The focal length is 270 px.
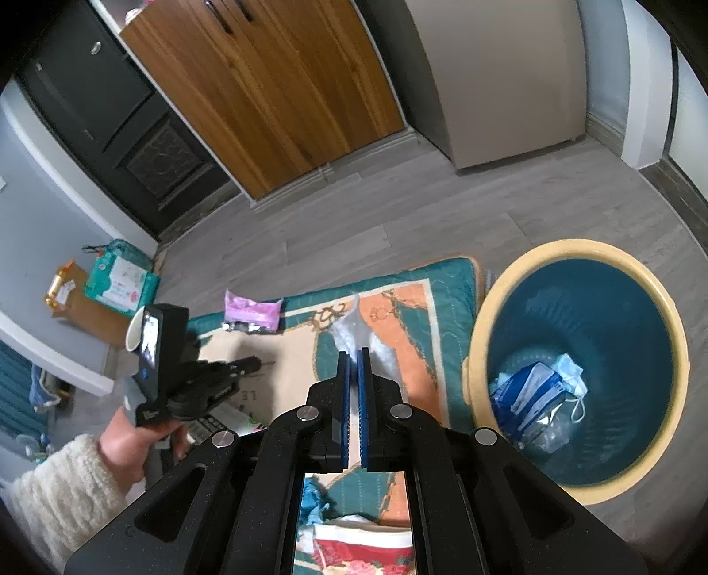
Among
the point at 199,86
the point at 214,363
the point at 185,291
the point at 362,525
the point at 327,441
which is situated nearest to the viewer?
the point at 327,441

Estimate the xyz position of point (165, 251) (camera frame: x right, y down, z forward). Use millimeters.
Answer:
(-1112, -239, 1314)

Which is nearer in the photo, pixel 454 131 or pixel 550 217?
pixel 550 217

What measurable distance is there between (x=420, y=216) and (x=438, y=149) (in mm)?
325

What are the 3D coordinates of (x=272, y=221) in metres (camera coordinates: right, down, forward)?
(-0.297, -0.257, 0.938)

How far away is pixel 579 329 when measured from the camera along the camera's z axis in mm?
299

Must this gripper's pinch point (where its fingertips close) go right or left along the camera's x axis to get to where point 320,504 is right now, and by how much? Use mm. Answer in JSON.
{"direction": "left", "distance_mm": 34}

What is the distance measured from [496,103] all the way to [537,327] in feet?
1.846

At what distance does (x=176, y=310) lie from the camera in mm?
205

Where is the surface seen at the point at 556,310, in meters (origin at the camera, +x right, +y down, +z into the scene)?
(0.270, 0.024, 0.292)

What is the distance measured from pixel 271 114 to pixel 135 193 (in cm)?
118.0

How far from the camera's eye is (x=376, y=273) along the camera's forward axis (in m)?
0.641

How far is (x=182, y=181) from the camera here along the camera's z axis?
1220 millimetres

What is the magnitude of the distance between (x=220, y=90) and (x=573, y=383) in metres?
1.075

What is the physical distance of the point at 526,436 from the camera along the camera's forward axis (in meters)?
0.296

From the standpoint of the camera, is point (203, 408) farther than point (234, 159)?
No

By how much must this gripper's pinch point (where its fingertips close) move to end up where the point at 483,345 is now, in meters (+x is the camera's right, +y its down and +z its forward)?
(0.110, 0.009, 0.085)

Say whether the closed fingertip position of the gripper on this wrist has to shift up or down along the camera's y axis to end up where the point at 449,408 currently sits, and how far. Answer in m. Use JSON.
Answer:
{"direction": "down", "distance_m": 0.069}

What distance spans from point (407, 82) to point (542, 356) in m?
0.782

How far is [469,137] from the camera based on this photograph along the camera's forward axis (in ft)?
1.916

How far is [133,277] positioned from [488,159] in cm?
152.8

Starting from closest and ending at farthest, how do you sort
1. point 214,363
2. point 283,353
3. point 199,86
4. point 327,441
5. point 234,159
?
1. point 327,441
2. point 214,363
3. point 283,353
4. point 199,86
5. point 234,159

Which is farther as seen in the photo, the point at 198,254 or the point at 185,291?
the point at 198,254

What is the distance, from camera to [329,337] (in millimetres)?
319

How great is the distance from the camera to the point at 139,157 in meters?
1.009

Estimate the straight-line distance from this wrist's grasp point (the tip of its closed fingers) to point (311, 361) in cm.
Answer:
19.7

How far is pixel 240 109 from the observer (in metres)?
0.620
